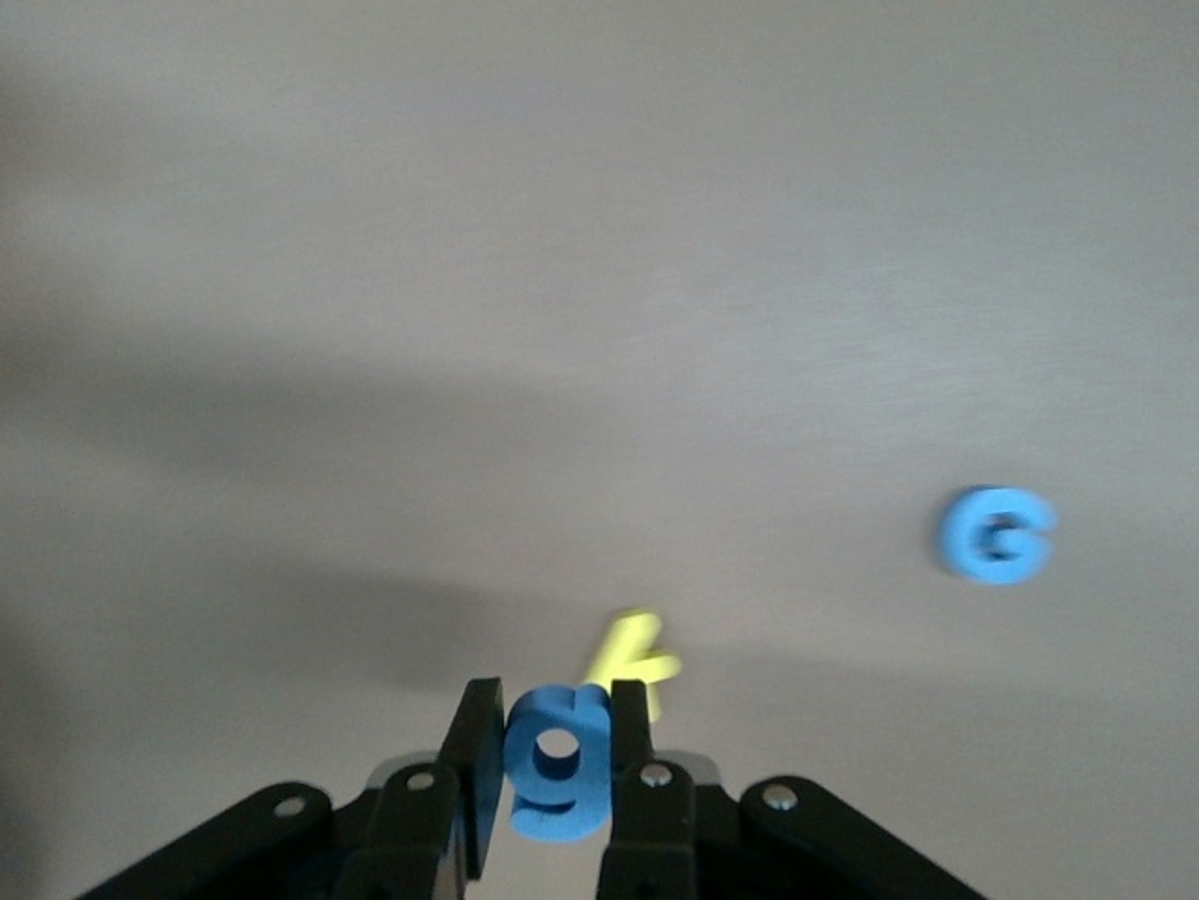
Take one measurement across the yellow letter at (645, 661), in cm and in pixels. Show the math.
Real size ≈ 2.8 cm
Edge pixels: (601, 639), (675, 676)
Apparent size = √((675 − 601)² + (676 − 639)²) = 83 px
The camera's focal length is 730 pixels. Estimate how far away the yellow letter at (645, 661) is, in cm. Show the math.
Distance from the camera = focal length × real size / apparent size = 730 × 2.8 / 83 = 24.6 cm
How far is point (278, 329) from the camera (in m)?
0.221
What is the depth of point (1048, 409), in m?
0.233
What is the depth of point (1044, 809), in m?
0.250
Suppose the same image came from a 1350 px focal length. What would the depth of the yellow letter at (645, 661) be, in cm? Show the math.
Distance from the camera = focal length × real size / apparent size = 1350 × 2.8 / 83 = 45.5 cm
